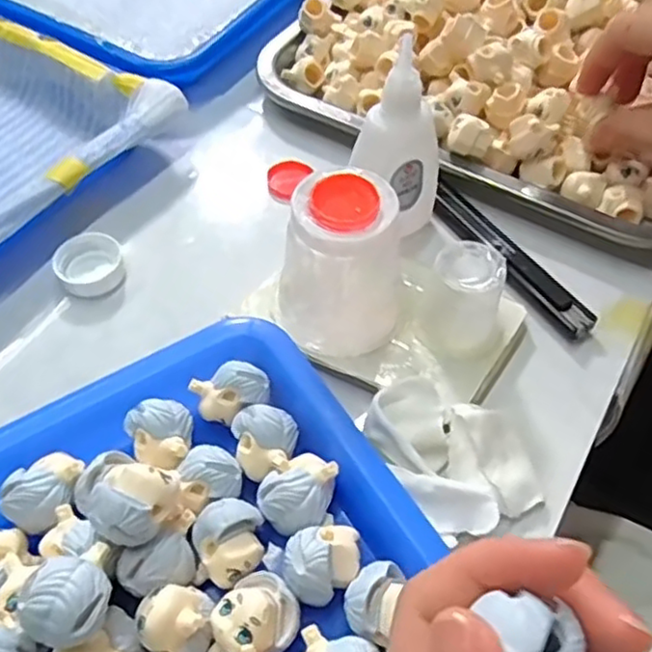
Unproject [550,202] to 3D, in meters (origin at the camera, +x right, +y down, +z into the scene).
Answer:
(0.108, -0.060, 0.321)

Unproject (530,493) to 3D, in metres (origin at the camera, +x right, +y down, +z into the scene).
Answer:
(0.076, 0.062, 0.246)

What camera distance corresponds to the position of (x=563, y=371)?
28.5cm

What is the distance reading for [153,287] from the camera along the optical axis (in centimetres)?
30.9

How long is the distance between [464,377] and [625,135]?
0.466ft

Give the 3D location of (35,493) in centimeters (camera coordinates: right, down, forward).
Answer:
(-9.8, 5.6, 22.3)

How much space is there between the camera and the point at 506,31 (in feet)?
1.181

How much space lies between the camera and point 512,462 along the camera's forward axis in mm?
252

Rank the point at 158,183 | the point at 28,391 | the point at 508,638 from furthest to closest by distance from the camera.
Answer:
1. the point at 158,183
2. the point at 28,391
3. the point at 508,638

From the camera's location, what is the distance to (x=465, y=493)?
231 mm

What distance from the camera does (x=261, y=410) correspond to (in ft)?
0.794

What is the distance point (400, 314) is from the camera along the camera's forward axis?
0.281 meters

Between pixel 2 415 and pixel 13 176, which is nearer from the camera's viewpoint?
pixel 2 415

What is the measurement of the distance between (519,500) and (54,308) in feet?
0.700

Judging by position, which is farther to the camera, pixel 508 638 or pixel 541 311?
pixel 541 311

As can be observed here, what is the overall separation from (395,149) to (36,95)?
0.221m

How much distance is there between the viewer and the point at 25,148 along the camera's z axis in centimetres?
36.1

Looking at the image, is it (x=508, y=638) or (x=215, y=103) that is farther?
(x=215, y=103)

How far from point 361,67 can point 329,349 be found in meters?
0.186

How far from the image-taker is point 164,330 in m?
0.292

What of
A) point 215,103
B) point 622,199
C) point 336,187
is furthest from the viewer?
point 215,103

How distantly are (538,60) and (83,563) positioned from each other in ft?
1.041

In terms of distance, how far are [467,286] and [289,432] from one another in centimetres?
8.7
